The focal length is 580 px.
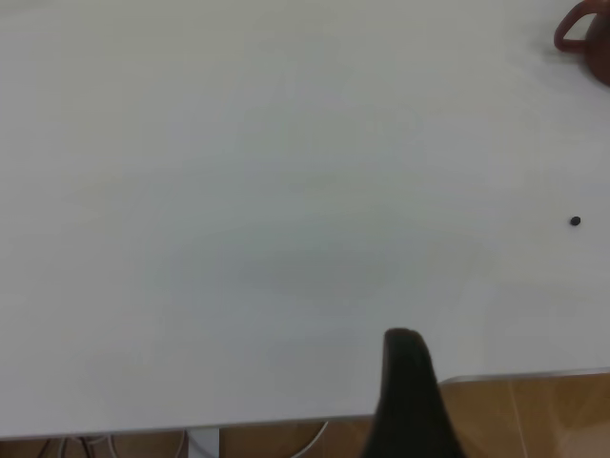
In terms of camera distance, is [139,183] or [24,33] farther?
[24,33]

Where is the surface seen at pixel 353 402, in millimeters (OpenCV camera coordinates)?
(7, 27, 96)

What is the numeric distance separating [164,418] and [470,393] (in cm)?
84.4

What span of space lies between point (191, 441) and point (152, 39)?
77.2cm

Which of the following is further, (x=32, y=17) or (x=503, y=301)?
(x=32, y=17)

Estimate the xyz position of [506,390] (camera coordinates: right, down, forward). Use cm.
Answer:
(38.6, 30.6, 116.5)

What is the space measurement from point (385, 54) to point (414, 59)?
0.030 m

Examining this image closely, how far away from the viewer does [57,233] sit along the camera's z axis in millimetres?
525

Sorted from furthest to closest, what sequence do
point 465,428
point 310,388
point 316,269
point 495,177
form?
point 465,428 > point 495,177 > point 316,269 > point 310,388

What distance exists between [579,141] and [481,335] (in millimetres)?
220

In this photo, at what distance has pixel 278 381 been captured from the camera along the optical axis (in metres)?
0.467

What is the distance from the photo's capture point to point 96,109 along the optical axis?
58.2 cm

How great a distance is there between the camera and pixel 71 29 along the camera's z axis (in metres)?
0.628

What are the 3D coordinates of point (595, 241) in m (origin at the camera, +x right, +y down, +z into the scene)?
(0.247, 0.005, 0.513)

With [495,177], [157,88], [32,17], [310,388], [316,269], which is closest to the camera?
[310,388]

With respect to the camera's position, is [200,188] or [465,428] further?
[465,428]

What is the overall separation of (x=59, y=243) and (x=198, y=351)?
0.163 m

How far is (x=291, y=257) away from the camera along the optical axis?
511mm

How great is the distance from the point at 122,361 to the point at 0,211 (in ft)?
0.619

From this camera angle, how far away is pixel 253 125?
1.875 feet

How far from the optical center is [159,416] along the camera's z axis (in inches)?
17.97

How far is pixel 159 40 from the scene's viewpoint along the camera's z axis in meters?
0.619

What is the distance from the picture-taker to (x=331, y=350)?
476mm
